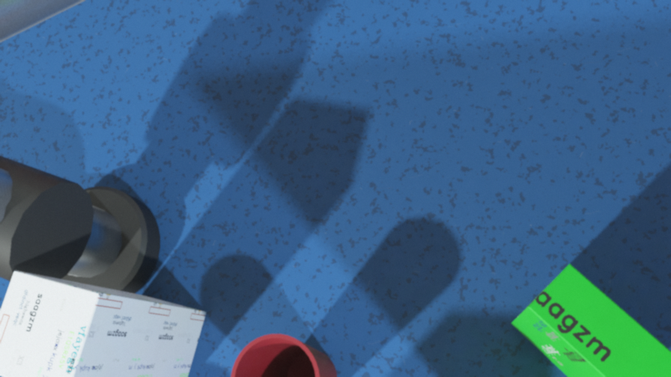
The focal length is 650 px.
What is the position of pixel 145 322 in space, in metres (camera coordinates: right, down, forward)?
(-0.147, 0.104, 0.502)

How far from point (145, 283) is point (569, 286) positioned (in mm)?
409

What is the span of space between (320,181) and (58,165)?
0.29 meters

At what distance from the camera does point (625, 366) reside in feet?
1.19

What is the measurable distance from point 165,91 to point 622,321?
0.49 metres

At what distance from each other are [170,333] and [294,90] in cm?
26.3

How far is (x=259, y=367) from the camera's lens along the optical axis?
515mm

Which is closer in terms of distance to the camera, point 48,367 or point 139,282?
point 48,367

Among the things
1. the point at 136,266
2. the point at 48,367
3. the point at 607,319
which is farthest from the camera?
the point at 136,266

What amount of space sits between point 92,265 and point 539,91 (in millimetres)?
436

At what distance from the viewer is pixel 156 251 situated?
0.62 m

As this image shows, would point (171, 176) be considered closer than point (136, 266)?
No

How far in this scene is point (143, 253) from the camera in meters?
0.60

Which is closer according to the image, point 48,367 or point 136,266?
point 48,367

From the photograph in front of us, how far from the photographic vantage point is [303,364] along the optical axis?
57.4 cm

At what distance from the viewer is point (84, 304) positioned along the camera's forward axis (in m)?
0.43

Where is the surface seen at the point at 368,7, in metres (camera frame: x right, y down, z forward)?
(0.033, -0.184, 0.656)

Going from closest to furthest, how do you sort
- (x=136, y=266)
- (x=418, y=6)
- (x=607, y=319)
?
1. (x=607, y=319)
2. (x=136, y=266)
3. (x=418, y=6)

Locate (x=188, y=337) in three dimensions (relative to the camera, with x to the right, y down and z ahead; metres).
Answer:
(-0.132, 0.134, 0.581)

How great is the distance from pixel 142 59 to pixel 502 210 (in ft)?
1.33

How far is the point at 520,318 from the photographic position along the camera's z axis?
0.46 metres

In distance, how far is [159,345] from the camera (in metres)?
0.53

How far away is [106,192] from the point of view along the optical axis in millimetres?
623
